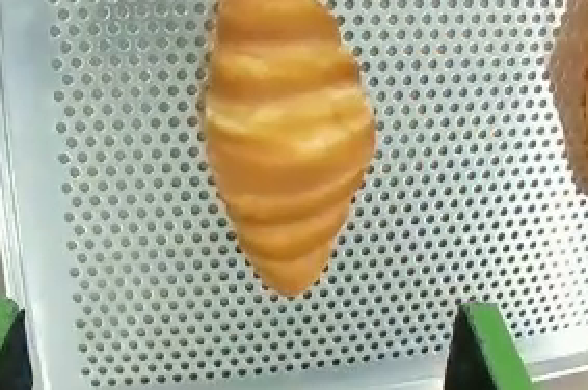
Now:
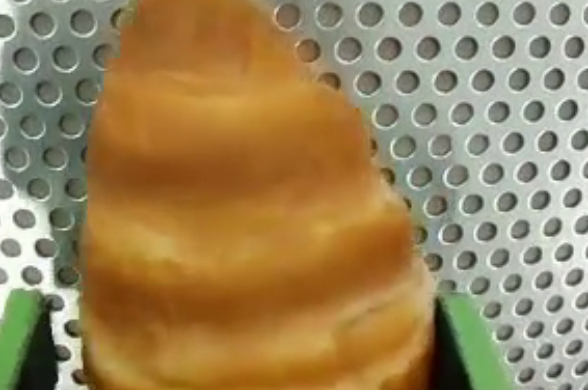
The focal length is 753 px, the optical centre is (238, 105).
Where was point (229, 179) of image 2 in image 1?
[283, 32]
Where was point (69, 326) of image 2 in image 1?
[180, 137]
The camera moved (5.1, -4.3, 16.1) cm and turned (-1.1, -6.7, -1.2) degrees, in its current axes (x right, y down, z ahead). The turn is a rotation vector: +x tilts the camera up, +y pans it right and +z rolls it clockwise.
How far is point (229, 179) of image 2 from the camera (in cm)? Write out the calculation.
In image 1: (283, 32)
Lens distortion: small
Without the rotation = (283, 32) rotated by (1.1, 6.7, 1.2) degrees = (374, 18)
Parallax in y = 18 - 179 = -161 px
Pixels from centre = 18 - 105 = -87 px
Depth = (focal length * move down - pixels from centre * move ahead) / parallax = (753 * (-4.3) - (-87) * 16.1) / (-161) = (-3237.9 - (-1400.7)) / (-161) = -1837.2 / (-161) = 11.4 cm
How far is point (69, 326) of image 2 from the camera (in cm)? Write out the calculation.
In image 1: (180, 137)
Lens distortion: too large to triangulate
Depth by eye ≈ 16.5 cm
